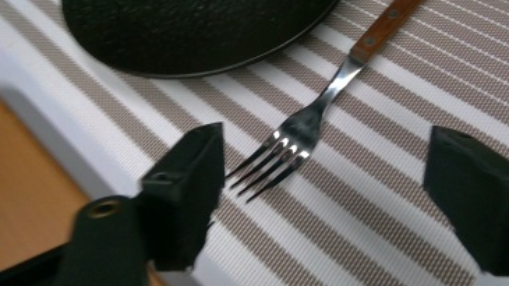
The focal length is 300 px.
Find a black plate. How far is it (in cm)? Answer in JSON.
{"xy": [181, 14], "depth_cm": 21.0}
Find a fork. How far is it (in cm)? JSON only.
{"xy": [282, 154], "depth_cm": 17.1}
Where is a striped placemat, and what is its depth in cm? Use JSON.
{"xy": [474, 73], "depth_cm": 18.1}
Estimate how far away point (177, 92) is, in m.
0.19
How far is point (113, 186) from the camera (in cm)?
17.3
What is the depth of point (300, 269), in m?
0.15
